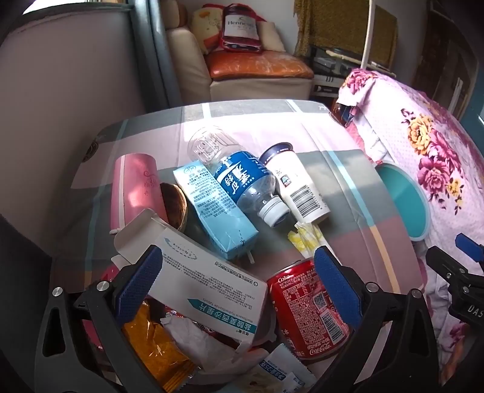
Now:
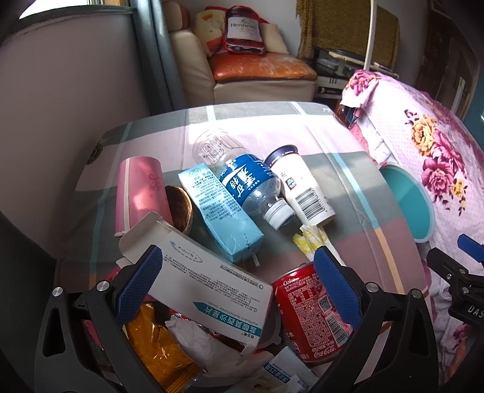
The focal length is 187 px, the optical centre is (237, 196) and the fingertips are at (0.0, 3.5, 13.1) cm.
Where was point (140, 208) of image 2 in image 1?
[135, 205]
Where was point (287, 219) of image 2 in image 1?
[282, 216]
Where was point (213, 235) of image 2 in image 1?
[207, 232]
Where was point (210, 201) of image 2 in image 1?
[204, 198]
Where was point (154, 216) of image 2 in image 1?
[148, 213]
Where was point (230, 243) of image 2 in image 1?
[224, 240]
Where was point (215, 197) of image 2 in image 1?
[210, 194]
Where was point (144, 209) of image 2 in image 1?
[139, 206]
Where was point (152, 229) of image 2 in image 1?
[146, 226]
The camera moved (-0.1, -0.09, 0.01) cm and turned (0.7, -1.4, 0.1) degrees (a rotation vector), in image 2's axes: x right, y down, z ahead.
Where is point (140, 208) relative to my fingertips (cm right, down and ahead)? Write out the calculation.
Match in image 1: (135, 205)
Lens distortion: too large to triangulate
Depth by eye ≈ 16.7 cm
Right of the camera ≈ -9.6 cm
Down from the camera ≈ 1.1 cm
From the fingertips = (right, down, depth) − fingertips = (-9.6, 1.1, 16.7) − (0.0, 3.5, 13.1) = (-9.6, -2.4, 3.6) cm
Between the fingers? no
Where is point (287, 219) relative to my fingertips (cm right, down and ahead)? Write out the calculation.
Match in image 1: (282, 216)
Lens distortion: small
With the camera's turn undone = (282, 216) rotated by (-0.7, 1.4, -0.1) degrees = (287, 218)
Parallax in y = 218 − 219 = -1 px, too small to triangulate
Depth by eye ≈ 19.1 cm
Right of the camera ≈ 5.3 cm
Down from the camera ≈ 2.4 cm
From the fingertips = (right, down, depth) − fingertips = (5.3, 2.4, 19.1) − (0.0, 3.5, 13.1) = (5.3, -1.1, 6.0) cm
Between the fingers? no
